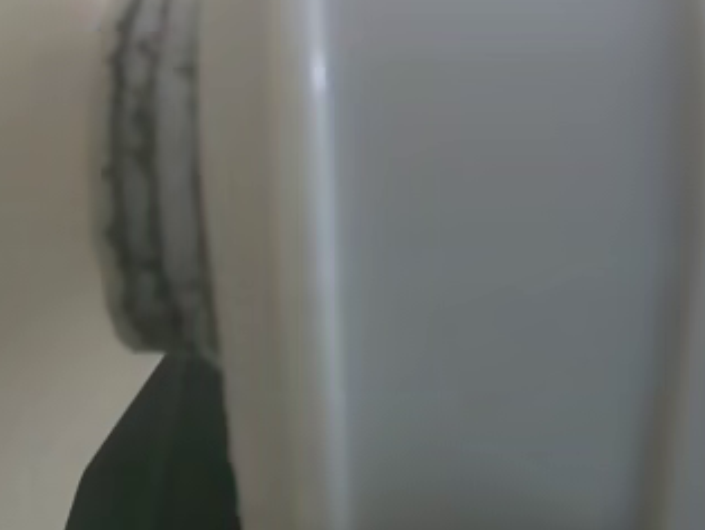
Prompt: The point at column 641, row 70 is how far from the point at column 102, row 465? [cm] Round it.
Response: 5 centimetres

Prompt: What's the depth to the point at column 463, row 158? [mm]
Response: 50 millimetres

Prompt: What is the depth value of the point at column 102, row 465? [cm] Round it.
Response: 7 centimetres

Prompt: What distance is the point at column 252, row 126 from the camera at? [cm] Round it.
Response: 5 centimetres

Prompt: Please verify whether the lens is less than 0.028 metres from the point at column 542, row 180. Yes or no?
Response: no

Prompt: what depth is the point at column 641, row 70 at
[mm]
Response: 51 millimetres

